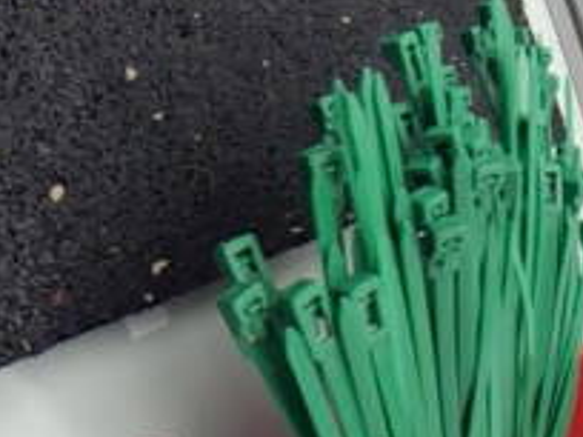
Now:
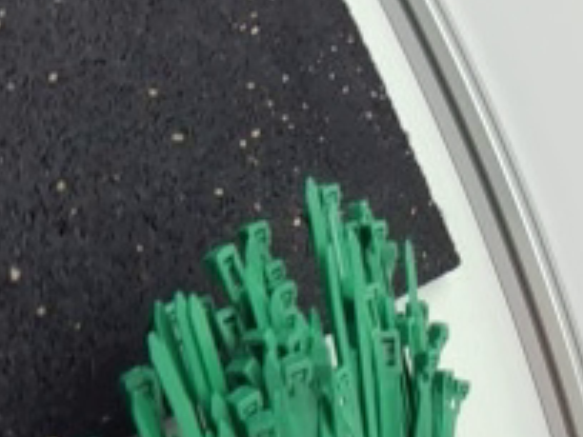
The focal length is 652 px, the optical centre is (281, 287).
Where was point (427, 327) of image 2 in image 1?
[581, 170]
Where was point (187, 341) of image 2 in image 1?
[372, 126]
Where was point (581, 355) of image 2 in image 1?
out of view
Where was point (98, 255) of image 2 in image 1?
[222, 65]
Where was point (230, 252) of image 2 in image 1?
[411, 41]
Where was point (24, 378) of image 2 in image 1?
[135, 188]
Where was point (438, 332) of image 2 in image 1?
out of view
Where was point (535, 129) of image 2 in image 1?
out of view
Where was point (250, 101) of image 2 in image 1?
out of view
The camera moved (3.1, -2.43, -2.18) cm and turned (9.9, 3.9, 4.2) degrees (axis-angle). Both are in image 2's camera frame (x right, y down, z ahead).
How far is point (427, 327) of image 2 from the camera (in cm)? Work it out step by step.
In image 1: (581, 170)
Lens distortion: too large to triangulate
Depth ≈ 23.3 cm
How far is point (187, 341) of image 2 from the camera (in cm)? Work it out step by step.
In image 1: (372, 126)
Lens distortion: small
Corrected for the turn = (372, 126) rotated by (-9.9, -3.9, -4.2) degrees = (318, 238)
Parallax in x = 318 − 187 = 131 px
Pixels from centre = 318 − 281 = 37 px
Depth = (focal length × move right − pixels from centre × move ahead) / parallax = (652 × 3.1 − 37 × (-2.18)) / 131 = (2021.2 − (-80.66)) / 131 = 2101.86 / 131 = 16.0 cm
